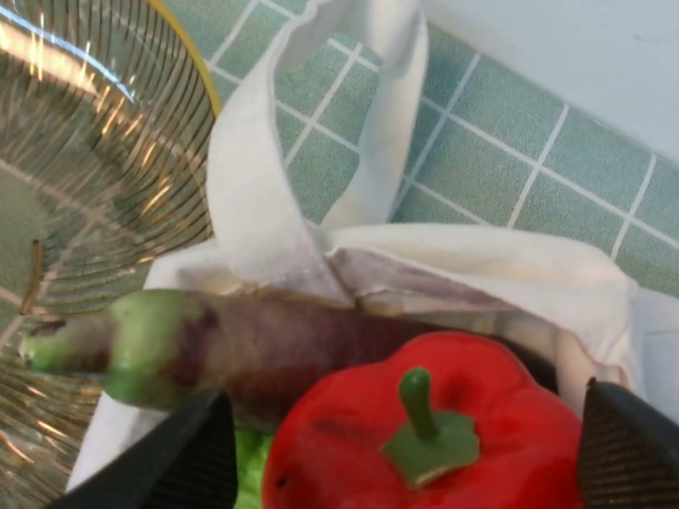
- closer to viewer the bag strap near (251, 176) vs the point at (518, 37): the bag strap near (251, 176)
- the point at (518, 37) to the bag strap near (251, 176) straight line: 19.2 cm
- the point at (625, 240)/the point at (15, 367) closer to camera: the point at (15, 367)
